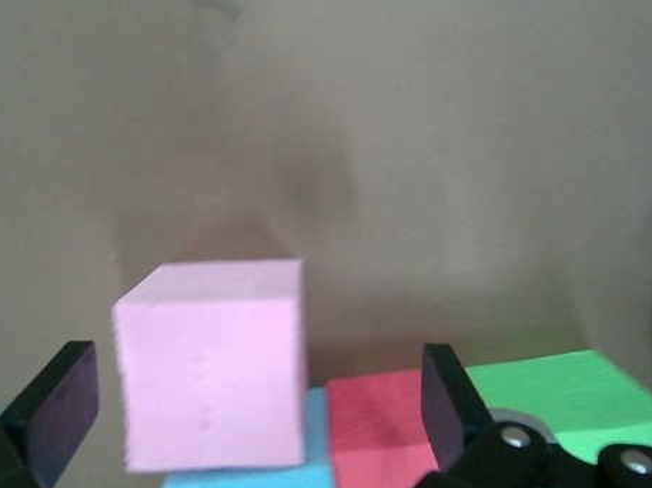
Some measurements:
On a mirror-reversed display of this view, which side of the pink block at (209,331) would the light-blue block at (307,481) show up on, left or right?
a) left
b) right
a) left
If I put my fingers on the right side of the pink block at (209,331), from the camera's view, are they between the pink block at (209,331) and the light-blue block at (307,481)?
a) no
b) yes
b) yes
